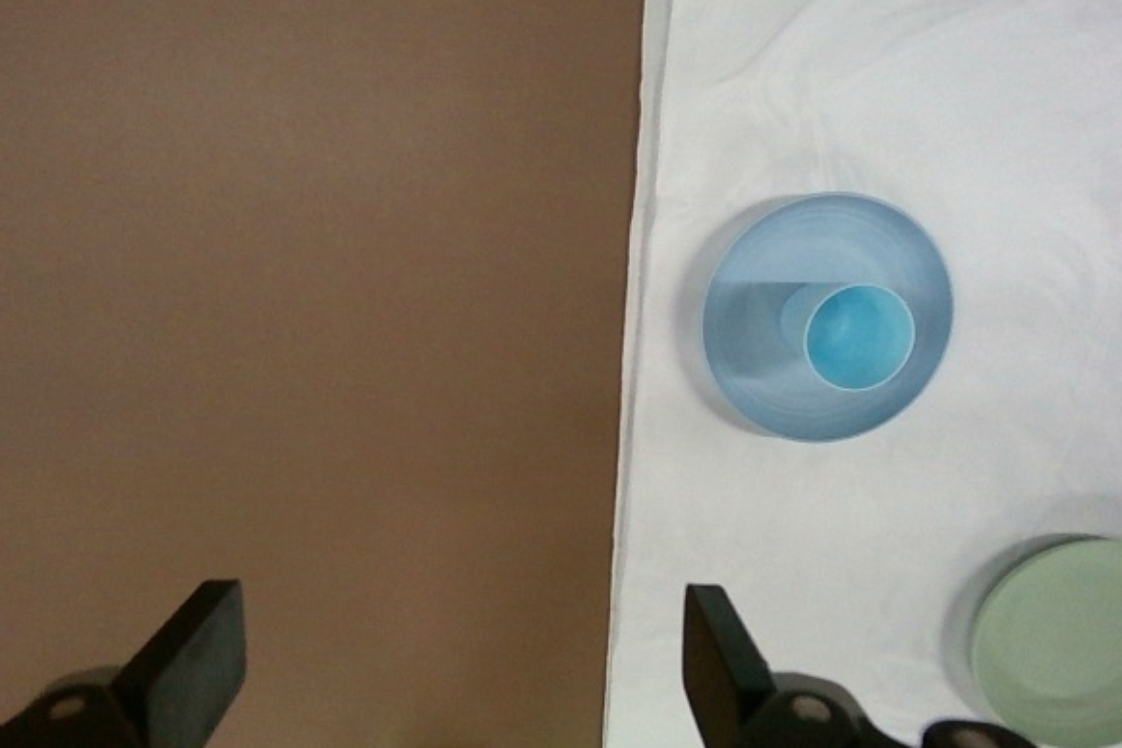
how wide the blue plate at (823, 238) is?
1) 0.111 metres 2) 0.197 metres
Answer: 2) 0.197 metres
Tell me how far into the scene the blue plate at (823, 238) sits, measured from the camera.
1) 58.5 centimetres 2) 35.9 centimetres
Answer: 1) 58.5 centimetres
